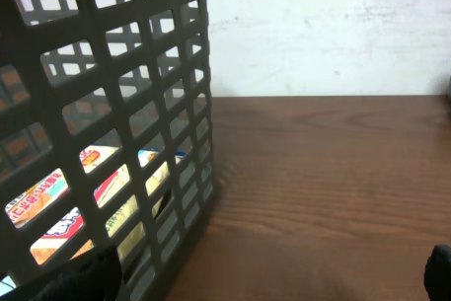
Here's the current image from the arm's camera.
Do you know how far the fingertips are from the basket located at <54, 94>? Approx. 4.0 in
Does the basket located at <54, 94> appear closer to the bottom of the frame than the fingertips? No
